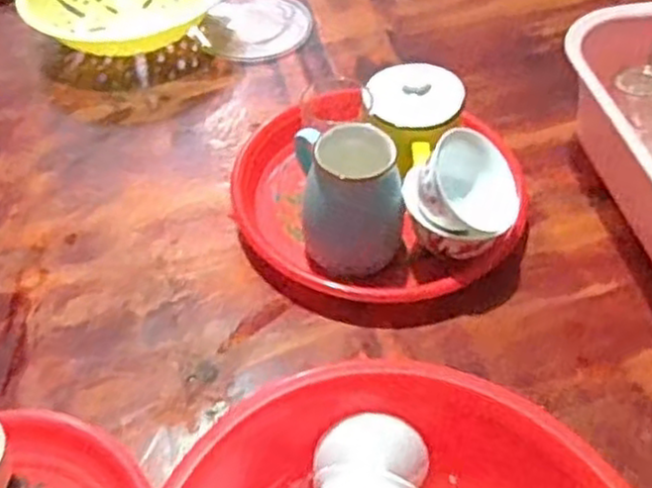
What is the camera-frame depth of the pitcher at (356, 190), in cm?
59.2
